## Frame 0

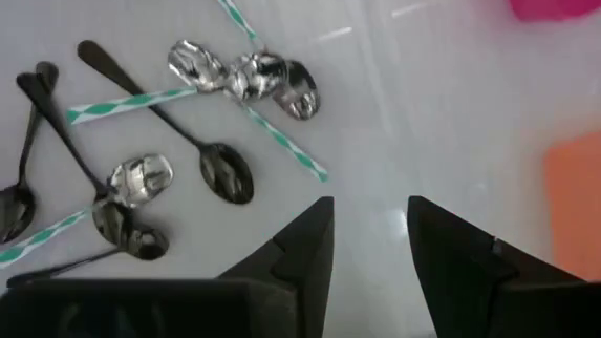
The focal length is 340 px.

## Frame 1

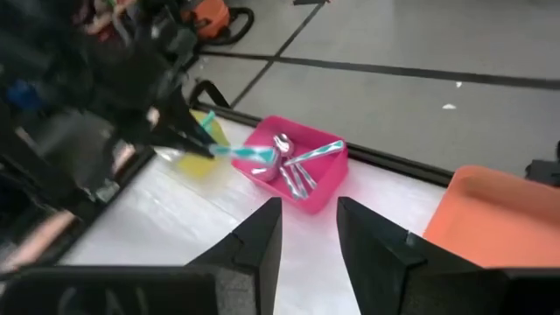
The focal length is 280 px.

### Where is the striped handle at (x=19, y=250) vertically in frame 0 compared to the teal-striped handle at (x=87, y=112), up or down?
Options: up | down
down

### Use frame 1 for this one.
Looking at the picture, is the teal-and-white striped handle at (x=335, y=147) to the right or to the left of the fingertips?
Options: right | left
right

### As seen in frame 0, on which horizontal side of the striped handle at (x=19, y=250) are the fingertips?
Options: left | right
right

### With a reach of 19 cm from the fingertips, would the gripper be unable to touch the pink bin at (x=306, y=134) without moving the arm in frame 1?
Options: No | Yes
Yes

